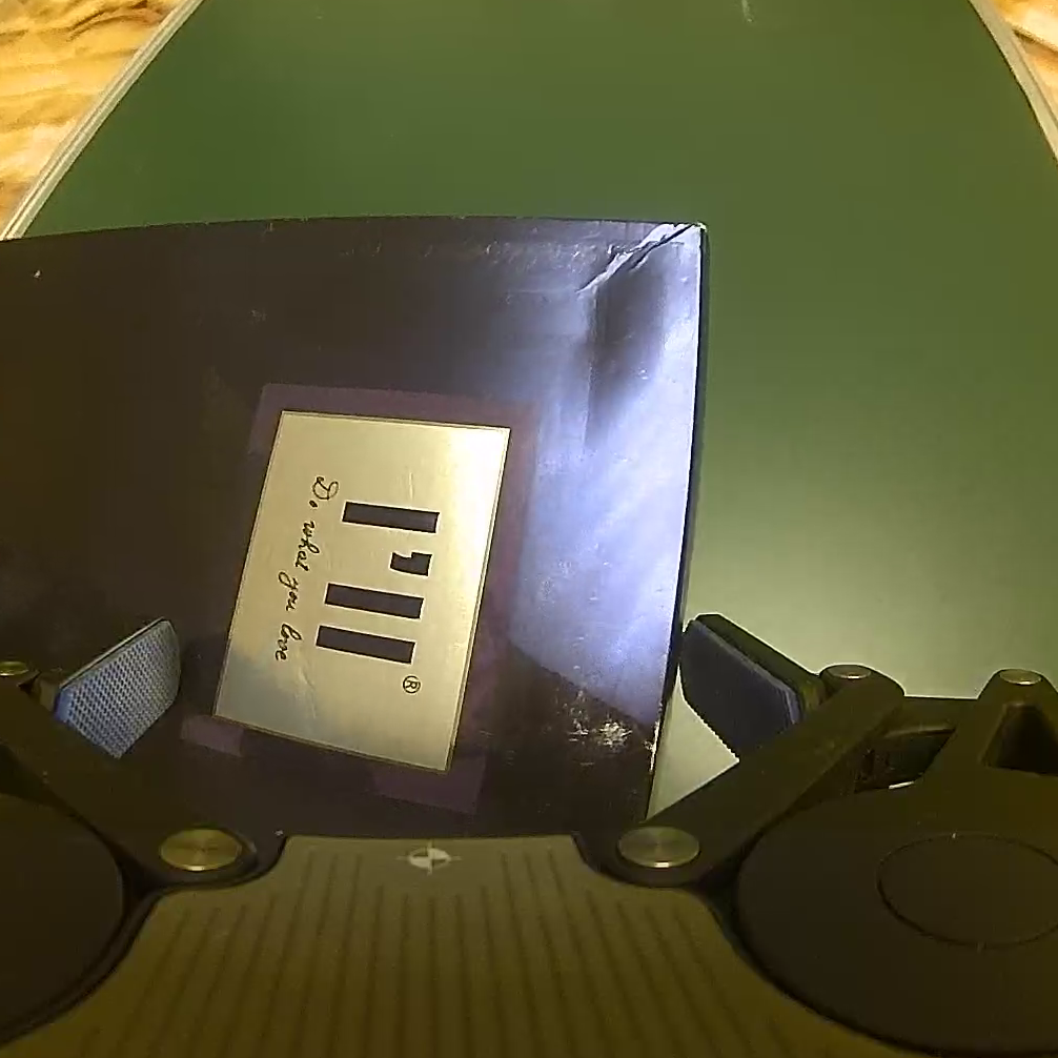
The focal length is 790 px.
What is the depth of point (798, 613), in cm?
21.2
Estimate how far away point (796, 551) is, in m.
0.222
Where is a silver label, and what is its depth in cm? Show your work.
Position in the image: (374, 520)
Endpoints: (330, 747), (392, 420)
Size in pixels = sqrt((392 - 330)^2 + (747 - 420)^2) = 333 px
Real size: about 6.1 cm
Depth = focal length * real size / size in pixels = 790 * 6.1 / 333 = 14.5 cm
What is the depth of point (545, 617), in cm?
12.7
